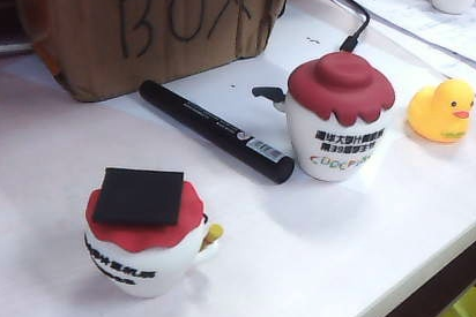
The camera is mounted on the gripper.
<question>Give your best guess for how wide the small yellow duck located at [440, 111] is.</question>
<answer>0.05 metres</answer>
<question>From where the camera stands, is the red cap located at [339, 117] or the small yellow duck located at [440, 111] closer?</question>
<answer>the red cap</answer>
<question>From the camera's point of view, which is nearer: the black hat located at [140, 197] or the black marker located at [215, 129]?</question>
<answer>the black hat</answer>
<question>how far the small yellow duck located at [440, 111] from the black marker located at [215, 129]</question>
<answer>0.16 metres</answer>
